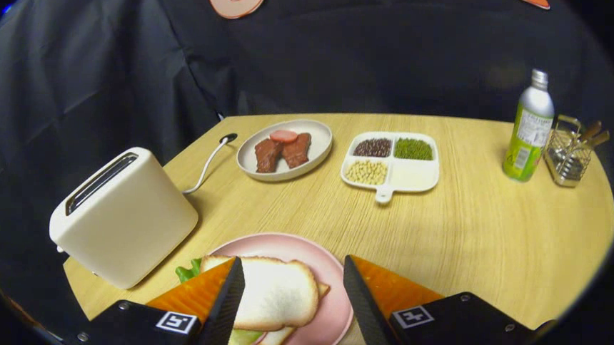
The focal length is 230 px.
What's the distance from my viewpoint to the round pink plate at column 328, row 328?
It's 183 mm away.
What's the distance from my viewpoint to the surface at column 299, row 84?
It's 769 mm away.
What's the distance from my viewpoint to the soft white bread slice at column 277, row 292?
It's 217 mm away.
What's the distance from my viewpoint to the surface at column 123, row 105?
It's 769 mm away.
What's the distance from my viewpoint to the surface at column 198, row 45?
It's 857 mm away.
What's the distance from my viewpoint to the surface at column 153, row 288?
It's 260 mm away.
